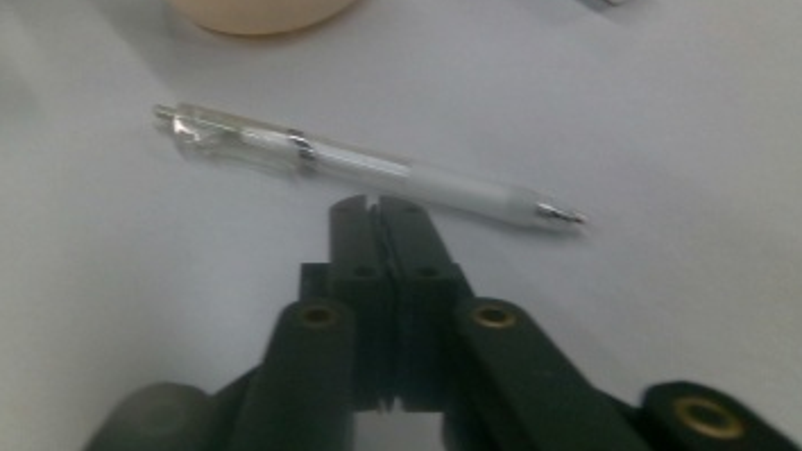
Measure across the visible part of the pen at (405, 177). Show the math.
Physical span ≈ 14.3 cm
Edge pixels: (165, 121), (582, 219)
Span in pixels = √((582 - 165)² + (219 - 121)²) = 428 px
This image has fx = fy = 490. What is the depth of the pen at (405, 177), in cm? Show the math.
Depth = focal length · physical span / span in pixels = 490 · 14.3 / 428 = 16.4 cm
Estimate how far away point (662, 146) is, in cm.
16.1
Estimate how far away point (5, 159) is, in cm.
18.1
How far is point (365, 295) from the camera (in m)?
0.078
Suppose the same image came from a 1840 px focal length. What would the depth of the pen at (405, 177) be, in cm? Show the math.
Depth = focal length · physical span / span in pixels = 1840 · 14.3 / 428 = 61.5 cm
